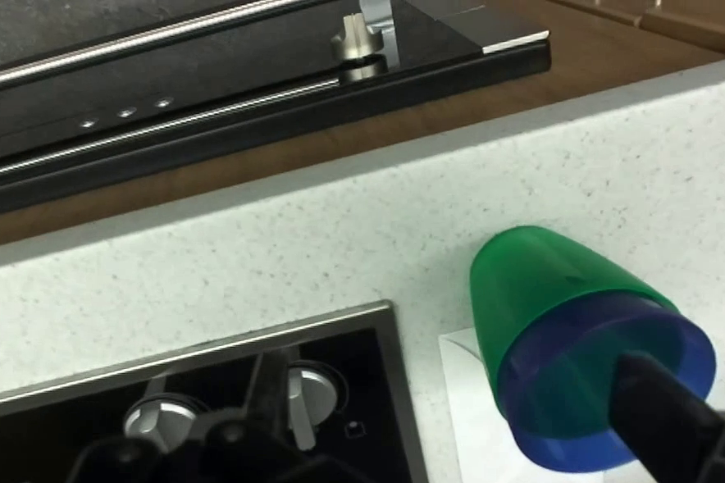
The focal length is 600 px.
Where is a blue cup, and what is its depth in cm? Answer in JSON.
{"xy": [566, 393], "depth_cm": 23.0}
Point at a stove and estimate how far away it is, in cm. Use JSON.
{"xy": [1, 455], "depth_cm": 33.6}
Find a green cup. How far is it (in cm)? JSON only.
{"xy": [536, 282], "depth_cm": 23.5}
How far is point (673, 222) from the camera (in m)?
0.295
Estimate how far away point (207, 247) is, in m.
0.282
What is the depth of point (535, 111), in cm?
28.4
